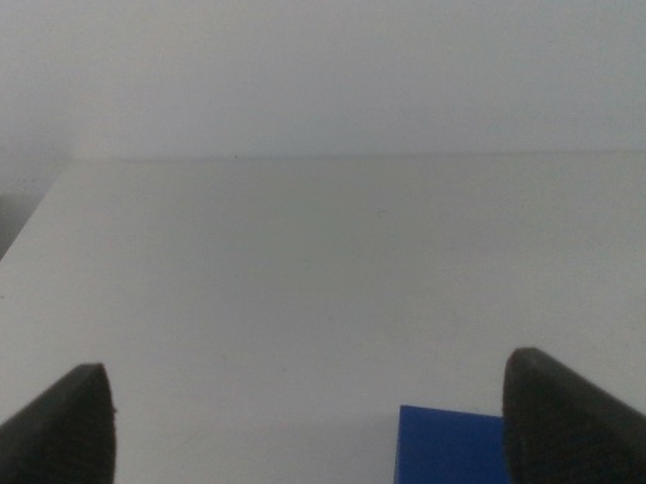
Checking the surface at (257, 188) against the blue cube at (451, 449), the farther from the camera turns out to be the surface at (257, 188).
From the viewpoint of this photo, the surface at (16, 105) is 608 mm away.
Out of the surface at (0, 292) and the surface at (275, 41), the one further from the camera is the surface at (275, 41).
